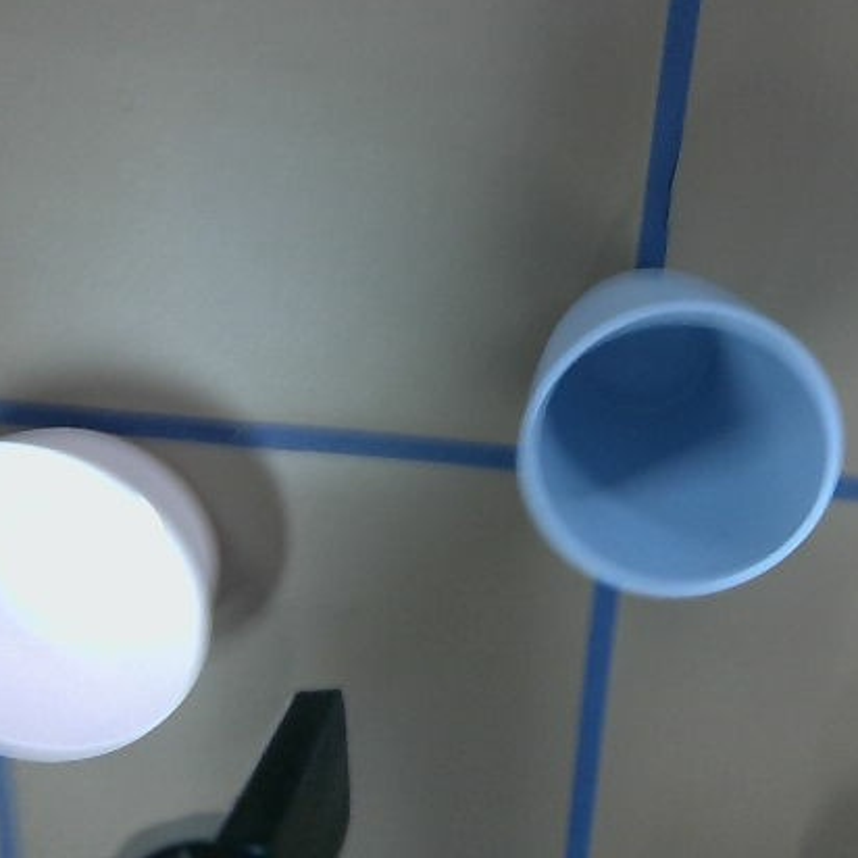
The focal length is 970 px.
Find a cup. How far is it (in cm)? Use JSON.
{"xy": [682, 440], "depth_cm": 32.4}
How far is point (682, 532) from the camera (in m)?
0.276
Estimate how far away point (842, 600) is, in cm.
36.8
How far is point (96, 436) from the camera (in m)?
0.339
